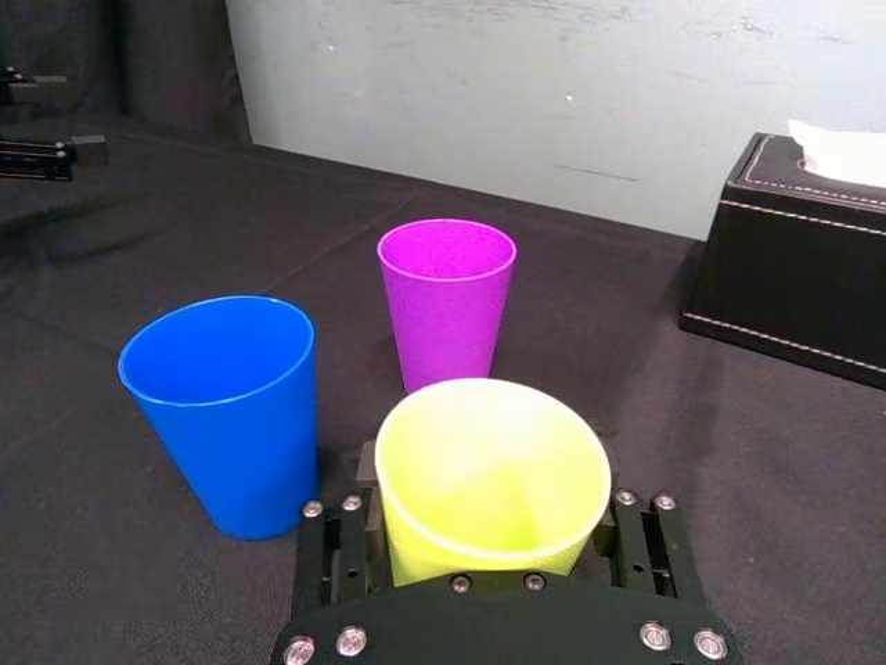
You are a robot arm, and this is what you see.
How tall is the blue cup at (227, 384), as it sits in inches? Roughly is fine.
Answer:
3 in
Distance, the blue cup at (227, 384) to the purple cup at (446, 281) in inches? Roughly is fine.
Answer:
4 in
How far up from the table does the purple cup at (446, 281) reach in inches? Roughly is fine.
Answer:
3 in
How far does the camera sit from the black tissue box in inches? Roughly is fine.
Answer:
11 in
